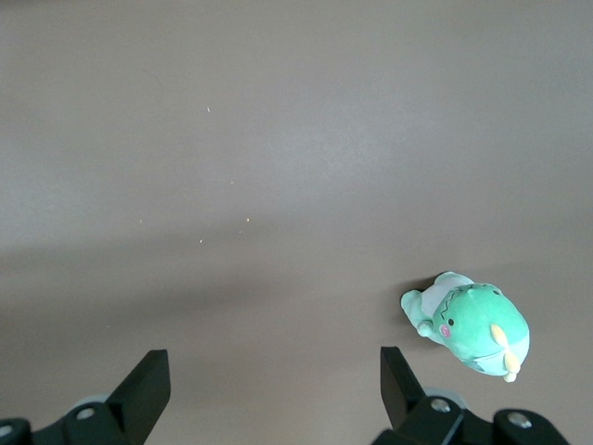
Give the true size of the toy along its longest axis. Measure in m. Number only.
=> 0.153
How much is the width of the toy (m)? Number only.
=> 0.098
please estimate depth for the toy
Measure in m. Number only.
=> 0.422
